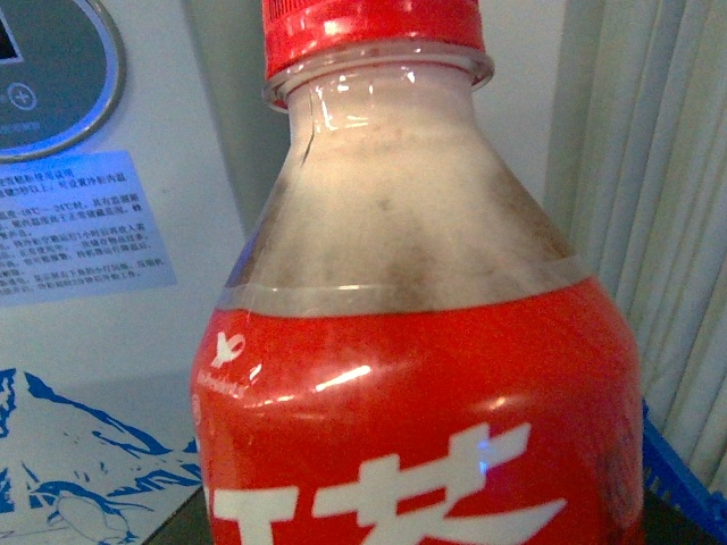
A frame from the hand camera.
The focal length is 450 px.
point 372,480 vs point 666,127 nearer: point 372,480
estimated depth of point 657,124 (inches): 18
further back: point 663,152 or point 349,513: point 663,152
point 673,53 range from camera (inches): 17
d(point 666,127, point 663,152) (inches): 1
Euclidean distance point 673,53 to point 440,500 (inches): 21
